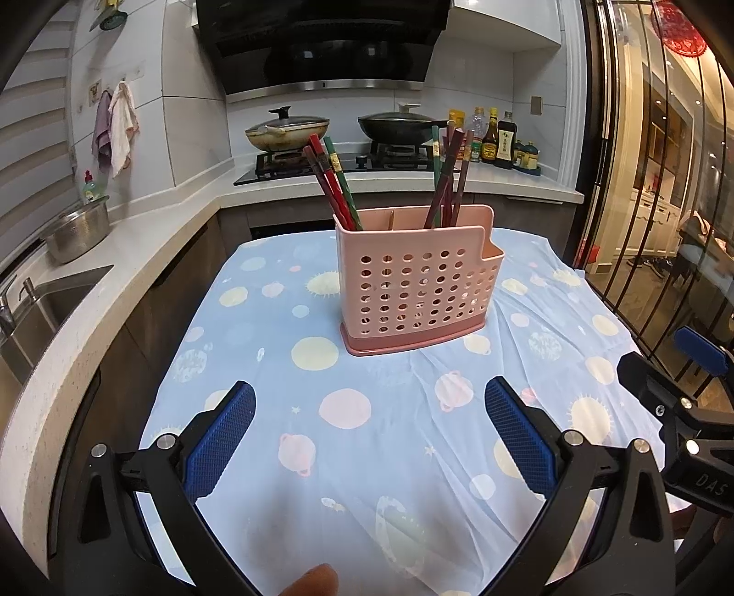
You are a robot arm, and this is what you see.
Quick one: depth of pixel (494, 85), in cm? It's 103.8 centimetres away.
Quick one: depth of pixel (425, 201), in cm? It's 81.2 centimetres away.
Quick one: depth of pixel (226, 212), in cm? It's 73.9 centimetres away.
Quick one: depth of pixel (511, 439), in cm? It's 8.4 centimetres away.
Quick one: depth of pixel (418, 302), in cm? It's 28.9 centimetres away.
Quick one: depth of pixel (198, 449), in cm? It's 6.4 centimetres away.
